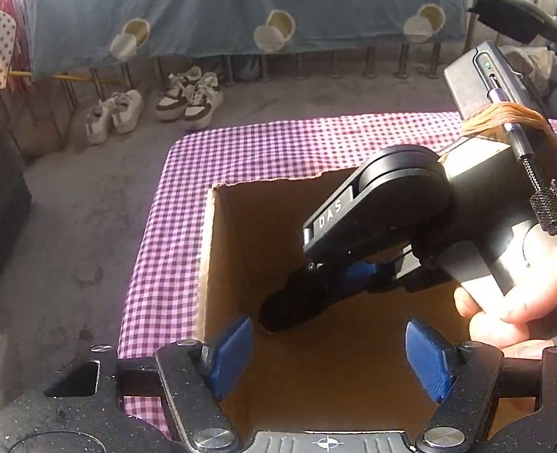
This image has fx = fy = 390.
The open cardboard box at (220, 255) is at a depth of 21.5cm.
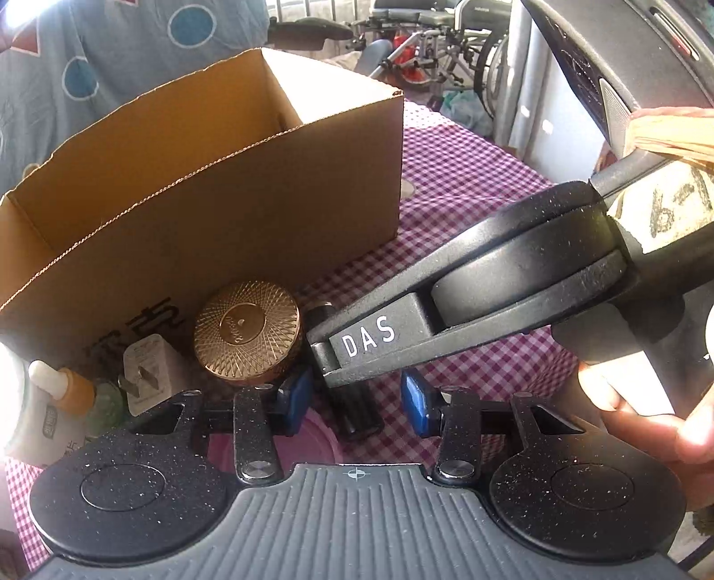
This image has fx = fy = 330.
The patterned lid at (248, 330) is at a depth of 14.6cm.
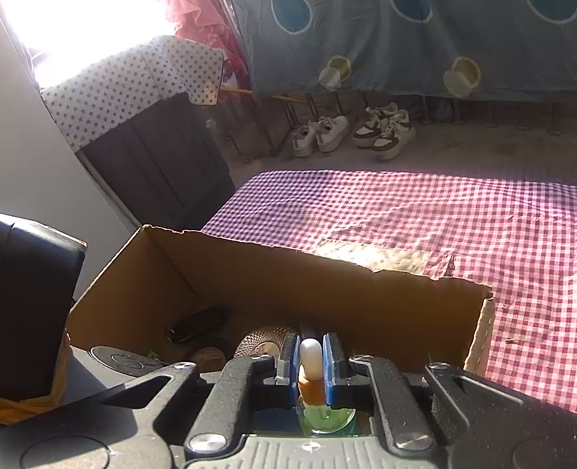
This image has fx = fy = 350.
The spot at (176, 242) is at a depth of 28.6cm.
